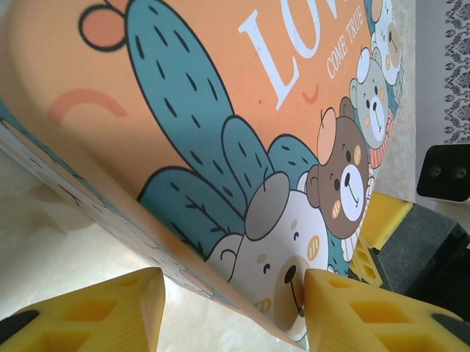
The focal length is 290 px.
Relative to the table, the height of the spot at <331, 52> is 7.4 cm.
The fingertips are 5.6 cm off the table.
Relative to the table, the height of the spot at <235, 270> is 7.2 cm.
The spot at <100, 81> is 7.1 cm above the table.
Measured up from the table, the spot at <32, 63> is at 7.0 cm.
